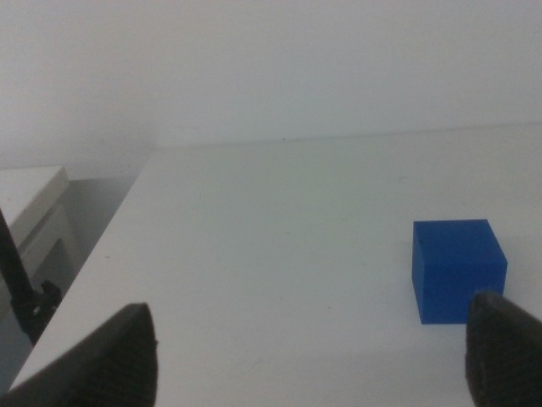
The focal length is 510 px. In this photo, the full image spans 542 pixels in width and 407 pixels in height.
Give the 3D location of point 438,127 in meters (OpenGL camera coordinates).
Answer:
(0.204, 0.093, -0.611)

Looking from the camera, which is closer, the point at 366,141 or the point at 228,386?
the point at 228,386

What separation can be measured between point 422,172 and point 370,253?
0.500 ft

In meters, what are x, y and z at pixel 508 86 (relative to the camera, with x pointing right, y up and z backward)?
(0.276, 0.136, -0.581)

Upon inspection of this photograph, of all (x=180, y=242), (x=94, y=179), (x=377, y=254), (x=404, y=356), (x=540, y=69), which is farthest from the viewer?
(x=94, y=179)

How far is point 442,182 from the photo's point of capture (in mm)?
496

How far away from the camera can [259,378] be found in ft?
1.032

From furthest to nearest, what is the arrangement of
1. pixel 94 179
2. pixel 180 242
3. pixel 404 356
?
pixel 94 179, pixel 180 242, pixel 404 356

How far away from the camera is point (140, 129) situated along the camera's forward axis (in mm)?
645

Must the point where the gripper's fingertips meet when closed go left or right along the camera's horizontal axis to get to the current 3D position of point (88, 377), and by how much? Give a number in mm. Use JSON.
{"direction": "left", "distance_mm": 42}

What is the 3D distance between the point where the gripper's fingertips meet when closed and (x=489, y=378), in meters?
0.037

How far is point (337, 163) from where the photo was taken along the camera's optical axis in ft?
1.849

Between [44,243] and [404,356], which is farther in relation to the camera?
[44,243]

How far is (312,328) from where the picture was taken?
1.133 ft

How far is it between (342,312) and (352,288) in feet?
0.086

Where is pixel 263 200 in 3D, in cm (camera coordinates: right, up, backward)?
(-0.7, 0.3, -50.8)

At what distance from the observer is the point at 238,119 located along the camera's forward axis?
0.628 m

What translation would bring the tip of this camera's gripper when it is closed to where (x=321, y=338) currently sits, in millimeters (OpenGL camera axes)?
(22, -60, -218)

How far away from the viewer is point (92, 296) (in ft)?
1.337

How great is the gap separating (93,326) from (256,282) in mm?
121

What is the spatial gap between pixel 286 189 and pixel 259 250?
109 millimetres

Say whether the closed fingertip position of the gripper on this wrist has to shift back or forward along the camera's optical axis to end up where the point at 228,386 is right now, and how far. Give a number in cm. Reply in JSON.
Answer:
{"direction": "forward", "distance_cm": 19.5}

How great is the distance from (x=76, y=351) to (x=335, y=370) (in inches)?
9.45

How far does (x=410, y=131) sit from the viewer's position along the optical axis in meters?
0.616

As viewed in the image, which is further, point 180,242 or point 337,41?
point 337,41

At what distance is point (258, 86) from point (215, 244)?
0.235m

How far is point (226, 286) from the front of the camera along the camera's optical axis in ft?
1.304
